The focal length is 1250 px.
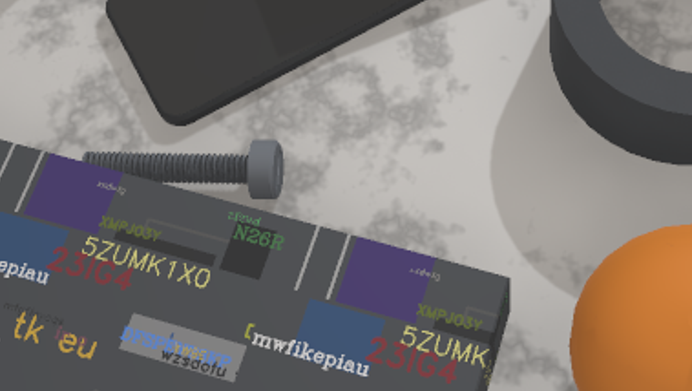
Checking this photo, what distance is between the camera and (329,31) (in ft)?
1.664

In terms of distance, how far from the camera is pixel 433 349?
42.2 centimetres

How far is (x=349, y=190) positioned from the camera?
0.491 metres

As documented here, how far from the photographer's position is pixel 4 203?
1.510 ft

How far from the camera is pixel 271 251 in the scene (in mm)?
441

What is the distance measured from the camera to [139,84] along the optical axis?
1.703 ft

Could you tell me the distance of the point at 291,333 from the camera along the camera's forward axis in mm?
430
